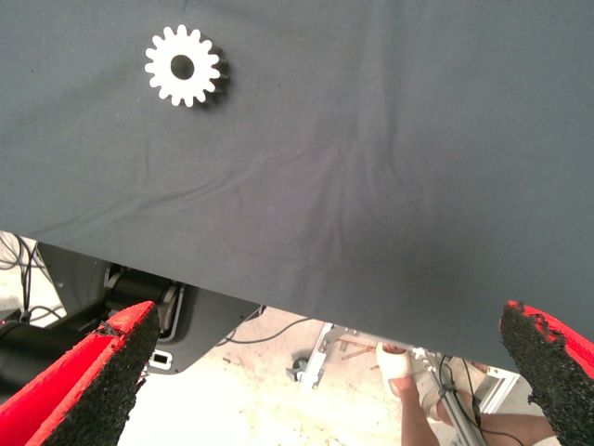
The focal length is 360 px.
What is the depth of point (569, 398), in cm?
7.3
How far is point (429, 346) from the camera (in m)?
0.339
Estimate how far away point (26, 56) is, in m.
0.262
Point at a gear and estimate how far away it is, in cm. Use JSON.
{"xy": [182, 65], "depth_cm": 25.6}
